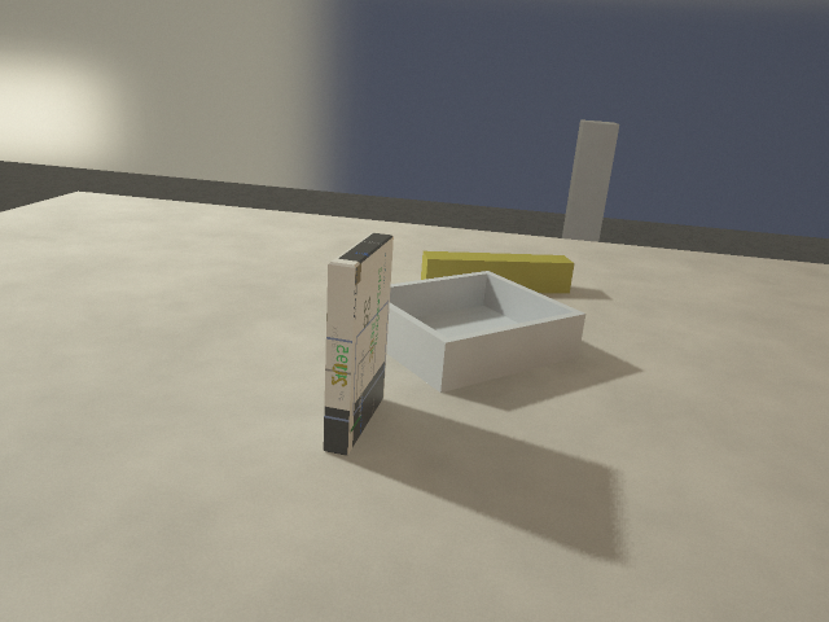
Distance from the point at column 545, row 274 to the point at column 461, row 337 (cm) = 17.2
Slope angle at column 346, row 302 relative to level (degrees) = 90
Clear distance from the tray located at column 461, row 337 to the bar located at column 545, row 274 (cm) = 3.4
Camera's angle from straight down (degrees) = 70
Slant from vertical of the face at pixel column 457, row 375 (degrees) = 0
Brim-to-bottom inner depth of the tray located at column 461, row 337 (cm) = 2.1
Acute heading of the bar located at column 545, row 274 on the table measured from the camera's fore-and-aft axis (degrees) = 80
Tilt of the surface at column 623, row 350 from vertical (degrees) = 90
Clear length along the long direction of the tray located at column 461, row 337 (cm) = 8.6
